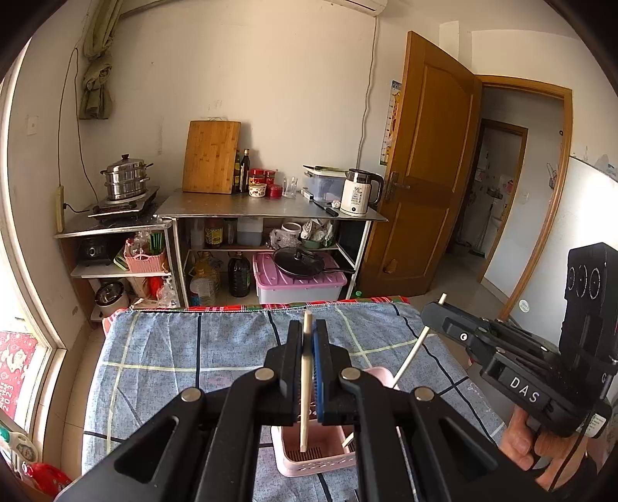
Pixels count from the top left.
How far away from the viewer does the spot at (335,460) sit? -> 0.22 meters
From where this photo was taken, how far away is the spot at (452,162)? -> 1.33 meters
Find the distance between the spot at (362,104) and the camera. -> 1.32 meters
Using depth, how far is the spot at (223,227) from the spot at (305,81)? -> 1.07 meters
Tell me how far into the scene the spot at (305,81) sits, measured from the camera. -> 1.15 meters
